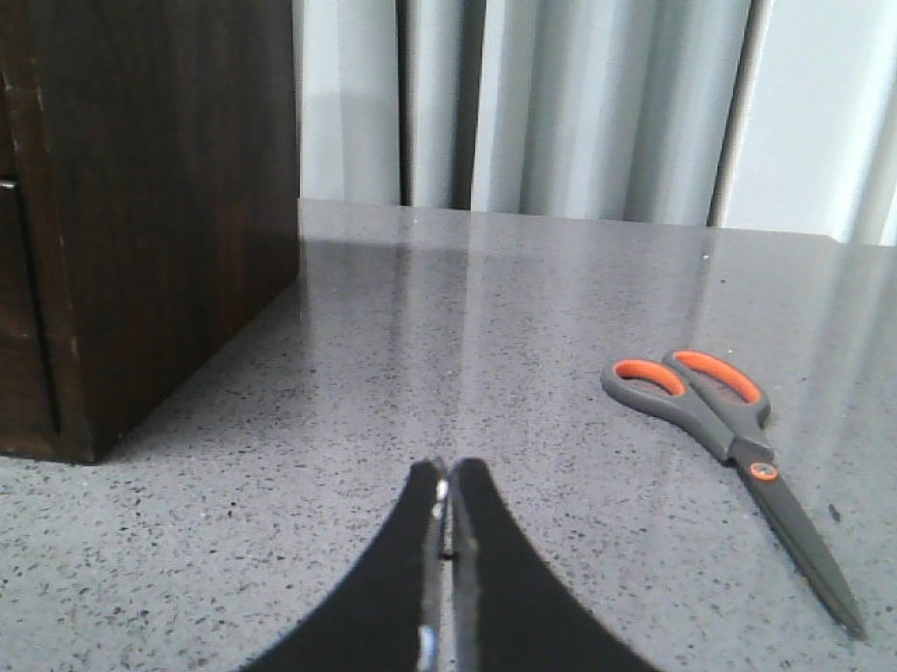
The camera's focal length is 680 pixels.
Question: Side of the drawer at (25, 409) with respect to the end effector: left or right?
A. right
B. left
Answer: B.

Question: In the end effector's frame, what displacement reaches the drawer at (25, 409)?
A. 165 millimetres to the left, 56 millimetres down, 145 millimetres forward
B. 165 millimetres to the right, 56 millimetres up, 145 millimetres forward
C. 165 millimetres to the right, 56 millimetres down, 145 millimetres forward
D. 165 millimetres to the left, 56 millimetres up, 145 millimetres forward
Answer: A.

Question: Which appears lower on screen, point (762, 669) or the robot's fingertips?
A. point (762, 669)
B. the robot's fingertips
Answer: A.

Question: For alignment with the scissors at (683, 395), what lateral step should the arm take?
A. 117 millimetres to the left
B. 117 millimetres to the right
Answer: B.

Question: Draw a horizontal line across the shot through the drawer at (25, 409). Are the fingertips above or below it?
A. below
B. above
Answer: A.

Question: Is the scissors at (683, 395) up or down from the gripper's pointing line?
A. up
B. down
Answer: B.

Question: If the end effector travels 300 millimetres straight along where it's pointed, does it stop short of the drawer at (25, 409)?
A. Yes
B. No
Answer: B.

